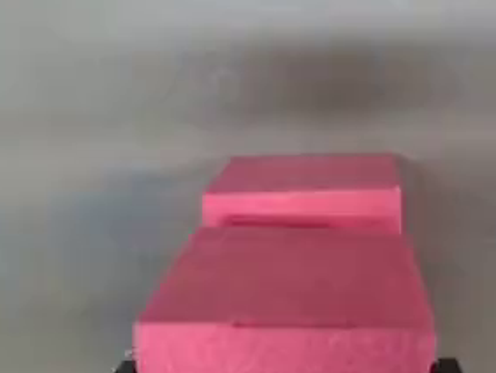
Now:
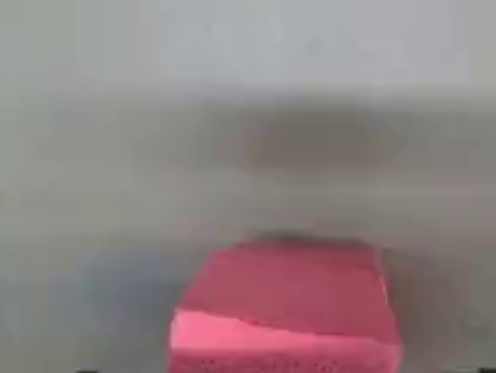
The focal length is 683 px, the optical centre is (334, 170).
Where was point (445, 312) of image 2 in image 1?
[474, 217]
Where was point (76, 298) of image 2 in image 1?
[79, 224]
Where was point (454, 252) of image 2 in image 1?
[481, 151]
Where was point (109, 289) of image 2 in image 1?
[113, 212]
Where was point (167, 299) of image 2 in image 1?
[175, 220]
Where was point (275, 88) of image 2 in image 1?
out of view
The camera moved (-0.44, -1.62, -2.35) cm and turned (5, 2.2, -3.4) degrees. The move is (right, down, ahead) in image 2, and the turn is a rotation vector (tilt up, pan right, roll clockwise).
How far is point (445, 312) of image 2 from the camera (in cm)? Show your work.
Same point in image 1: (474, 217)
Lens distortion: small
With the camera's turn undone = (474, 217) rotated by (-5, -2.2, 3.4) degrees = (443, 284)
Shift in y = 284 - 312 = -28 px
Pixels from centre = 284 - 170 = 114 px
Depth = (focal length * move down - pixels from centre * move ahead) / shift = (683 * (-1.62) - 114 * (-2.35)) / (-28) = (-1106.46 - (-267.9)) / (-28) = -838.56 / (-28) = 29.9 cm
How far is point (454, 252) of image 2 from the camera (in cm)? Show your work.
Same point in image 1: (481, 151)
Lens distortion: small
With the camera's turn undone = (481, 151) rotated by (-5, -2.2, 3.4) degrees = (453, 218)
Shift in y = 218 - 252 = -34 px
Pixels from centre = 218 - 170 = 48 px
Depth = (focal length * move down - pixels from centre * move ahead) / shift = (683 * (-1.62) - 48 * (-2.35)) / (-34) = (-1106.46 - (-112.8)) / (-34) = -993.66 / (-34) = 29.2 cm
